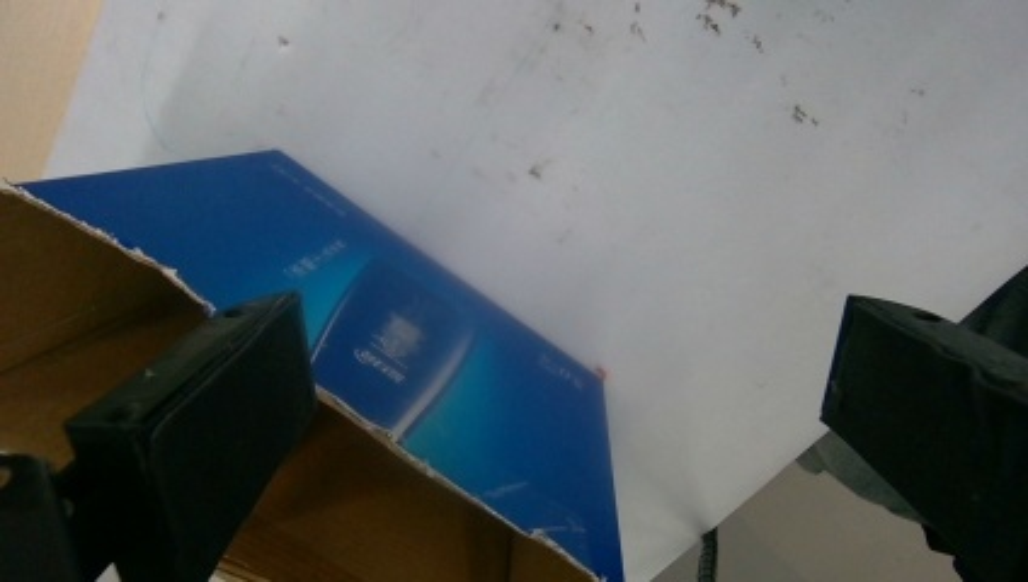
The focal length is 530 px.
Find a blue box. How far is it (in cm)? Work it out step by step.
Pixel: (432, 369)
Edges: (144, 167), (614, 498)
Span in pixels = √((614 − 144)² + (498 − 167)²) = 575 px
Actual span ≈ 24.3 cm
Depth = focal length × actual span / span in pixels = 530 × 24.3 / 575 = 22.4 cm
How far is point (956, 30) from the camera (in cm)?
26.2
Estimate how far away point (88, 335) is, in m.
0.242
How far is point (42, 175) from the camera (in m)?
0.326
